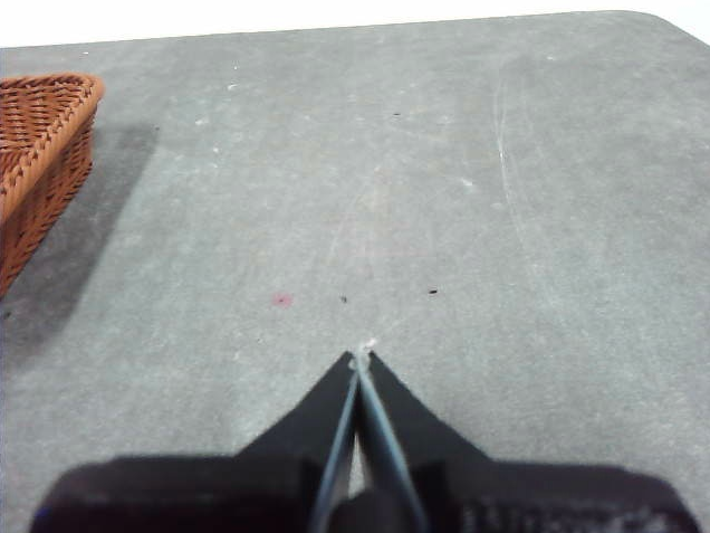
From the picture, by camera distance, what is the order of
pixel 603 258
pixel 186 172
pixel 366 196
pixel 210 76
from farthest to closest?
pixel 210 76
pixel 186 172
pixel 366 196
pixel 603 258

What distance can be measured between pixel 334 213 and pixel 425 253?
0.247 ft

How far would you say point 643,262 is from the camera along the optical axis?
0.988 feet

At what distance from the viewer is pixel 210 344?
0.888 ft

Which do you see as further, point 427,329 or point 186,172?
point 186,172

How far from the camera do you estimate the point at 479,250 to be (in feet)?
1.042

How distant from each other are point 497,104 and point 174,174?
0.297m

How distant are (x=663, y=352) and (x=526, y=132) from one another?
0.238 m

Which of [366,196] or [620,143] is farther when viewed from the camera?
[620,143]

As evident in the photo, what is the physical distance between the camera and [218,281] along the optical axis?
307 mm

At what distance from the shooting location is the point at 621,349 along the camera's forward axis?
25.5 centimetres

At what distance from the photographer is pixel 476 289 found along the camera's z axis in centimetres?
29.2

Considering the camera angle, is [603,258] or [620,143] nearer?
[603,258]

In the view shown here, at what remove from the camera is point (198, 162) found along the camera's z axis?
41.6 cm

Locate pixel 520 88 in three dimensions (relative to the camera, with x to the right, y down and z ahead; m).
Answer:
(0.165, -0.176, 0.498)

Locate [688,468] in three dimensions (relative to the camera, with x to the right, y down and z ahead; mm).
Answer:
(139, 84, 207)

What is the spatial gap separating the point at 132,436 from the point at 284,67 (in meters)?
0.457

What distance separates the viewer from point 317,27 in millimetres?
686

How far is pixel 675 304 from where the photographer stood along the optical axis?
0.275m

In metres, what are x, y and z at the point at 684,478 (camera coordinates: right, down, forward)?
(0.135, 0.087, 0.204)

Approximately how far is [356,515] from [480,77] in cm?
51.9

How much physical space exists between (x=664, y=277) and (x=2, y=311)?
0.383 meters

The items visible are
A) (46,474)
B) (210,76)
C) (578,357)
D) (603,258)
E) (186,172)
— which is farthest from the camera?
(210,76)
